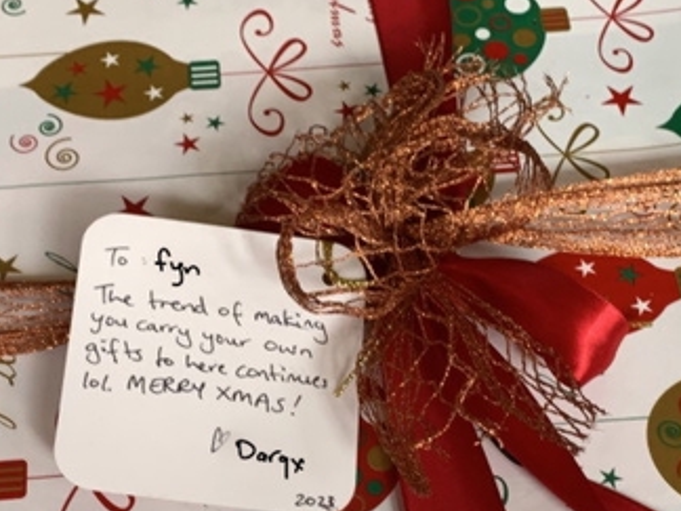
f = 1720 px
How wide is the gift tag at (x=204, y=373), so I know how far to open the claw in millimeters? A rough figure will do.
Around 72 millimeters
How far from the camera would you say the gift tag at (x=204, y=373) is in millimeters? A rough figure will do.
Around 395 millimeters
Compute the depth of the gold glitter ribbon at (x=366, y=238) in camera coordinates. (in millimeters) A rough figure will do.
Around 392 millimeters
